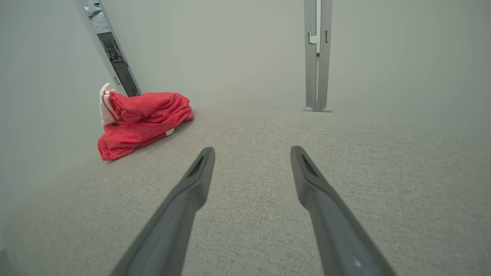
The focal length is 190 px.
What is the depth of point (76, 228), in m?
0.266
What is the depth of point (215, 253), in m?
0.194
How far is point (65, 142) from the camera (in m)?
0.719
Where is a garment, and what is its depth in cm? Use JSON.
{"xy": [144, 120], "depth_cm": 39.5}
